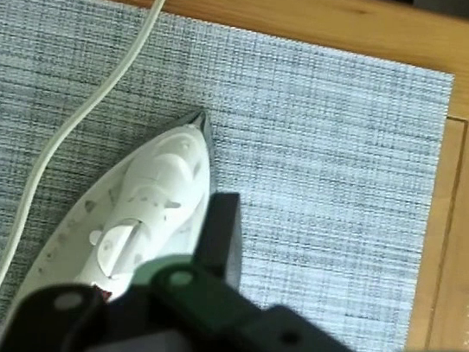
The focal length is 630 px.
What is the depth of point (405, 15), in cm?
51.5
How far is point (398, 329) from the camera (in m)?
0.514
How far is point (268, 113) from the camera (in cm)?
50.1
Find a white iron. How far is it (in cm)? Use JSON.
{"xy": [134, 220], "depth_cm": 38.1}
